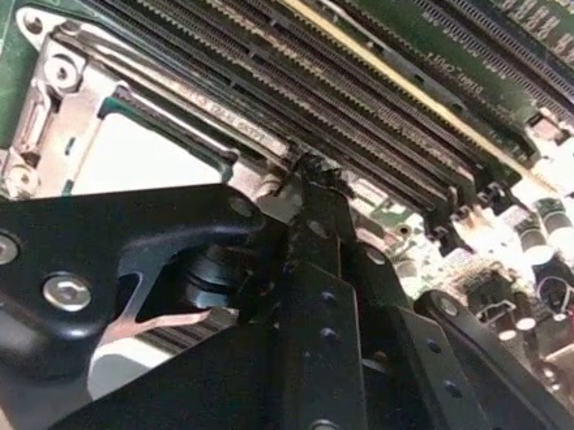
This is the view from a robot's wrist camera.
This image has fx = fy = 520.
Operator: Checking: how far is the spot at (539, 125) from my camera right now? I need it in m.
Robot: 0.139 metres.
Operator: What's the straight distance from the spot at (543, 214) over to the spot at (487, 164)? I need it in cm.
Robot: 3.0 centimetres.
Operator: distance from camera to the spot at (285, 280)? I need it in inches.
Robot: 3.8 inches.
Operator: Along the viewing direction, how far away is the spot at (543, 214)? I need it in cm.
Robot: 15.9 centimetres.
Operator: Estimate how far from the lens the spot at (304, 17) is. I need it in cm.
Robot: 12.7 centimetres.
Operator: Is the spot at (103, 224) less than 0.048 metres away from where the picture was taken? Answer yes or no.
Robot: No.
